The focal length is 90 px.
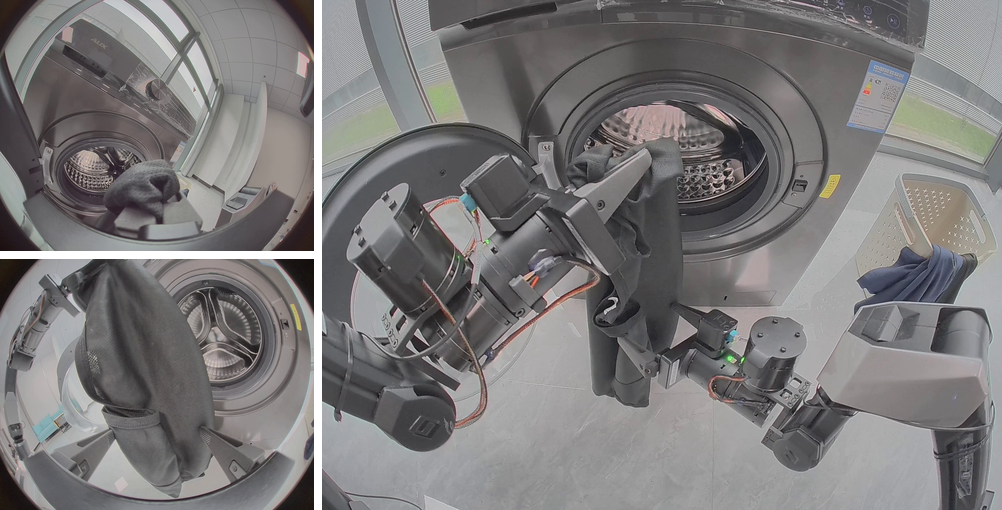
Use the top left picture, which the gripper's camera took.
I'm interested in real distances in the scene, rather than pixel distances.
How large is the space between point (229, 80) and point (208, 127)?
4.897 ft

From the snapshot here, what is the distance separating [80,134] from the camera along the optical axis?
154mm

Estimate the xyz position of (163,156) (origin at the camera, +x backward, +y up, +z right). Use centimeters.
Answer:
(-33.1, -12.9, 2.4)

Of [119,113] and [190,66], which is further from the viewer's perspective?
[190,66]

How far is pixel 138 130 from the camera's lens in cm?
24.0

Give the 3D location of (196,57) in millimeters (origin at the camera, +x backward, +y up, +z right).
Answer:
(-1314, 1370, 784)

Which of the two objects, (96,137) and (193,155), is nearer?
(96,137)

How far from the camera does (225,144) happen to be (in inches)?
71.83

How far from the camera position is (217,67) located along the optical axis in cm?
162.6

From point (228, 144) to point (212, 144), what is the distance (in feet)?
1.454

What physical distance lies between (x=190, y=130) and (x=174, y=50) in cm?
142.5

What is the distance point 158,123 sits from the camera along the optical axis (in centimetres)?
26.3

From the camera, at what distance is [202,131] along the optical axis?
2038mm

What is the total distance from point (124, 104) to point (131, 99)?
2.0 cm

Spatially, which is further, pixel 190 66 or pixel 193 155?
pixel 193 155

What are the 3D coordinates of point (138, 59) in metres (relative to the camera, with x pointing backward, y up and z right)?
(-0.178, 0.165, -0.046)

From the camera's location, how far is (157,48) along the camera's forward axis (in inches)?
36.45

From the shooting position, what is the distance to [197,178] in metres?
1.937

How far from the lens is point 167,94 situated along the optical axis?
256mm

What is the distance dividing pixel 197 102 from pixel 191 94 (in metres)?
0.393

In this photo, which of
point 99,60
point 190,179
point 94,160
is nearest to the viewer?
point 99,60

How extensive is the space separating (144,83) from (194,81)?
5.707 feet

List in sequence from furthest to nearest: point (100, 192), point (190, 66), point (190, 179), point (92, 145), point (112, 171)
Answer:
point (190, 179)
point (190, 66)
point (112, 171)
point (100, 192)
point (92, 145)
